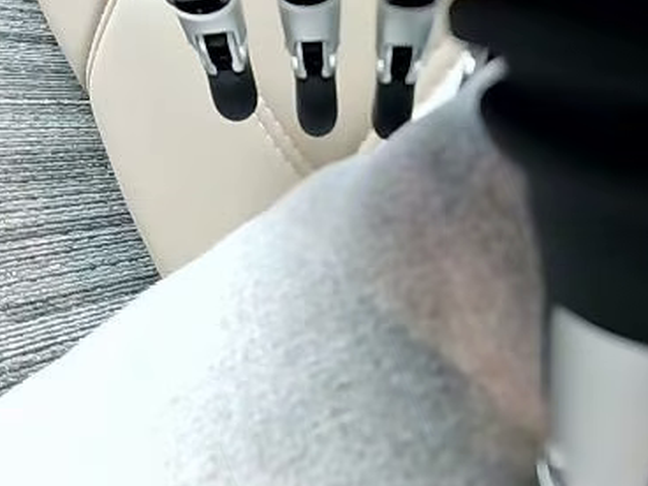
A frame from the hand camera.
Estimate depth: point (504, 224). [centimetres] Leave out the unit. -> 10.5
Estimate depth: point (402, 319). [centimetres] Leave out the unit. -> 10.6
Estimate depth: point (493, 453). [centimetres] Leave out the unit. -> 9.3
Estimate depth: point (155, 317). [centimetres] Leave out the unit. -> 12.7
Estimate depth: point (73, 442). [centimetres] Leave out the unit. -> 13.2
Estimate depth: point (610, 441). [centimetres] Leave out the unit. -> 6.4
